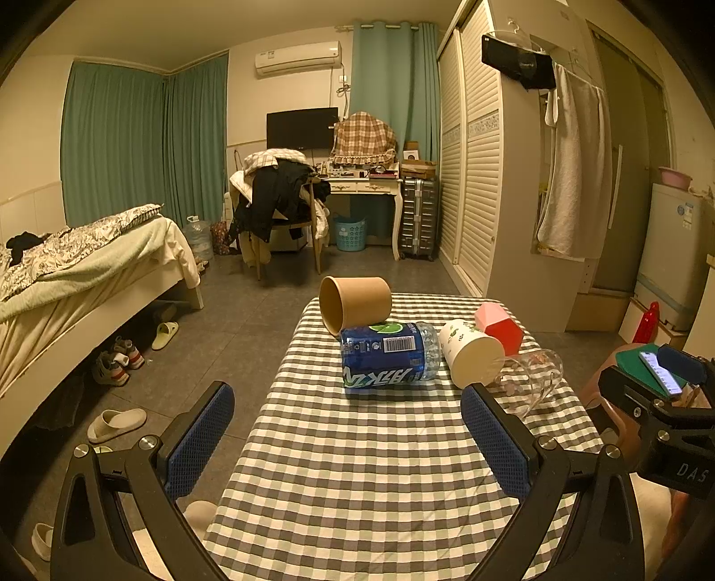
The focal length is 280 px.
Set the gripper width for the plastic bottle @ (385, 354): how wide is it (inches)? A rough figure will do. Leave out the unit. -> 3
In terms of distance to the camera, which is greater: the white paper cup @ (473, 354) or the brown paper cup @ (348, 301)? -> brown paper cup
